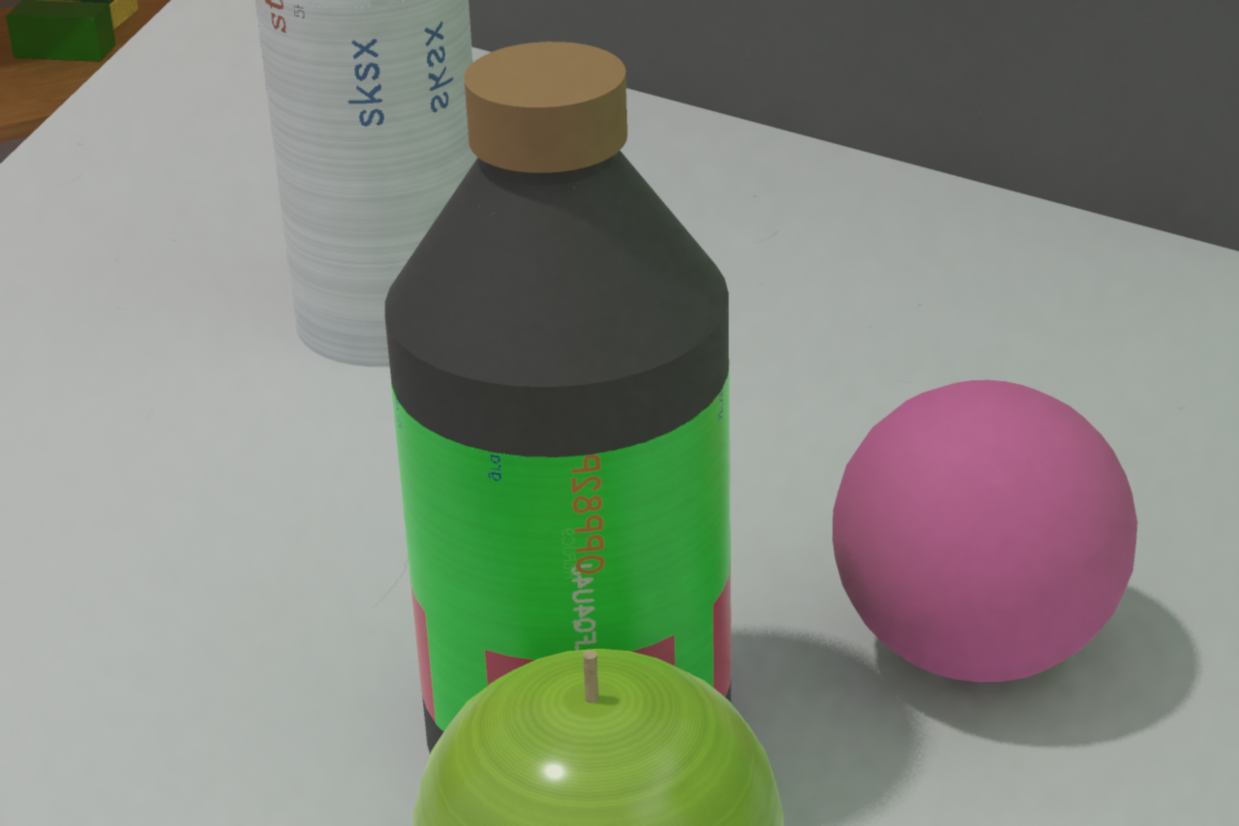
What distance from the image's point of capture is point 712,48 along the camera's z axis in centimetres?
76.3

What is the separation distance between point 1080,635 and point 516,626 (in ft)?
0.41

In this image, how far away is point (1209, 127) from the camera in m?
0.67

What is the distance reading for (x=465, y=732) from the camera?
415 millimetres

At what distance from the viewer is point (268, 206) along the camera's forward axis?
2.376 ft

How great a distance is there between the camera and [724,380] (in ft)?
1.46

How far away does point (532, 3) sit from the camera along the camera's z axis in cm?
80.1

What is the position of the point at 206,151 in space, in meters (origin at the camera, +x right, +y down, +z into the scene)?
(-0.138, -0.088, 0.760)

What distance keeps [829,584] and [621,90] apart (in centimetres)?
16.9

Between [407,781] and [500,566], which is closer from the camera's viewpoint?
[500,566]

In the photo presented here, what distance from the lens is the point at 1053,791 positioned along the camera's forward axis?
48.0cm

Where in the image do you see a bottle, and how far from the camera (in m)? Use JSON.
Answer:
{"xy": [559, 397], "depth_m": 0.419}

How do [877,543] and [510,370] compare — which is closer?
[510,370]

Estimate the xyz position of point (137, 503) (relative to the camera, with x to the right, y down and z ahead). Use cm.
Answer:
(-12.4, 2.3, 58.3)

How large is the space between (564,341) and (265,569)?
0.17m

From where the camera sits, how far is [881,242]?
27.20 inches

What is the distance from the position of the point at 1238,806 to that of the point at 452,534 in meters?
0.17

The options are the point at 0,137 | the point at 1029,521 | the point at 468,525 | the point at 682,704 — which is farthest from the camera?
the point at 0,137
